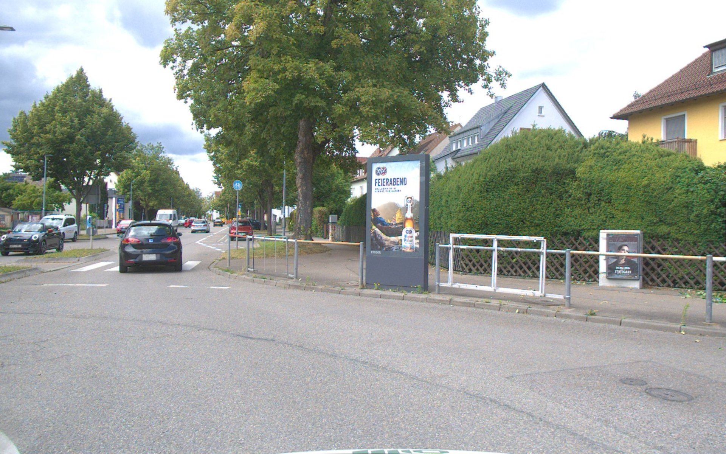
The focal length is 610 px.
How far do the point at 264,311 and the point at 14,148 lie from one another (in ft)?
152

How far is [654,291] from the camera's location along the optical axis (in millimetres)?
11758

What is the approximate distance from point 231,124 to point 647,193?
1822 cm

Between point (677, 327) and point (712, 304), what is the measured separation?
221cm

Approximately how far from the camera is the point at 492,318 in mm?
9334

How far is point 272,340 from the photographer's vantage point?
7.90 meters

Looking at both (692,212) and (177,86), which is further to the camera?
(177,86)

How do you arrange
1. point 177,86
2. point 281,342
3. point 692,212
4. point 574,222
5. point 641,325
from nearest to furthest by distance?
point 281,342 < point 641,325 < point 692,212 < point 574,222 < point 177,86

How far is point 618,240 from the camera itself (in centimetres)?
1279

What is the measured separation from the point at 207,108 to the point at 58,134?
2498cm

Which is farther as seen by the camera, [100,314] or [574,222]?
[574,222]

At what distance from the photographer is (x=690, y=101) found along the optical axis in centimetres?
2766

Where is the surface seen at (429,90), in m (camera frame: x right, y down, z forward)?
(2.38, -4.97, 24.01)

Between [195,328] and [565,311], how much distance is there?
5.61m

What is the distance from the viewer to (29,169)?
4715cm

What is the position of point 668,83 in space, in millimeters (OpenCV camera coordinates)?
(14895, -6625, 30329)

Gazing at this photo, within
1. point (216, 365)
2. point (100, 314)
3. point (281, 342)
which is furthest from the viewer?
point (100, 314)

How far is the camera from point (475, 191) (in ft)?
47.6

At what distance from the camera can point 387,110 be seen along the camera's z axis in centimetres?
2134

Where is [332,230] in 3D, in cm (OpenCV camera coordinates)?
(-225, 41, 3793)

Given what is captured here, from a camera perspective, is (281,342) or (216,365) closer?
(216,365)

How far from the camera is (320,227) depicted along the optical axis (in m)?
44.0

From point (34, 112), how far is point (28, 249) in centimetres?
2321
